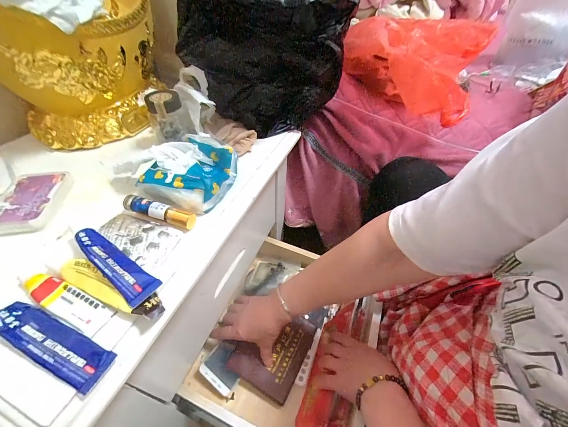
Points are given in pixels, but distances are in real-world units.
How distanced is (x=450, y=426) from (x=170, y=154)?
0.418 meters

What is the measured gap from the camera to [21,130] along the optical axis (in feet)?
1.354

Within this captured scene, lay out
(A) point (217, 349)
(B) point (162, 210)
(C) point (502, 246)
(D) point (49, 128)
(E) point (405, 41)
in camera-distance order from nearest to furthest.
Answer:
(C) point (502, 246)
(B) point (162, 210)
(D) point (49, 128)
(A) point (217, 349)
(E) point (405, 41)

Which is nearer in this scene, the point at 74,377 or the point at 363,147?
the point at 74,377

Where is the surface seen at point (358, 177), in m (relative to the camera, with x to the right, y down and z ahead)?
(0.159, -0.076, 0.536)

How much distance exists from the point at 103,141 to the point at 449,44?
0.702 metres

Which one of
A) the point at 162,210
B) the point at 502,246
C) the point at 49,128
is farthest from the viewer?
the point at 49,128

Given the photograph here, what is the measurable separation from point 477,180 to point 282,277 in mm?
419

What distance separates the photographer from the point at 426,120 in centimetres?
50.1

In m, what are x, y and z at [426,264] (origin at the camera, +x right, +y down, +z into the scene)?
(0.154, 0.055, 0.274)

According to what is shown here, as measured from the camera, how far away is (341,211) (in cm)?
60.5

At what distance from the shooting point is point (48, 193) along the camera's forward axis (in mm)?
296

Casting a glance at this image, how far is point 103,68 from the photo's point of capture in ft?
1.145

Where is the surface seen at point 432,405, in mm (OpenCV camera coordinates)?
(155, 201, 265)

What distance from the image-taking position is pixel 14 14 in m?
0.259

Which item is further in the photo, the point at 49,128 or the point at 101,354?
the point at 49,128

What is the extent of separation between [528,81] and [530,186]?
2.385 ft

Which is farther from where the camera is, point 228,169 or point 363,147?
point 363,147

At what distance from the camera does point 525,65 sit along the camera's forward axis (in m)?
0.671

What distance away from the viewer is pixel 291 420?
1.374 feet

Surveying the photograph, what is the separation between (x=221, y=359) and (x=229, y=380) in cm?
3.8

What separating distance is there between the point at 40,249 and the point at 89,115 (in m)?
0.218

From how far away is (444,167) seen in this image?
48.1 centimetres
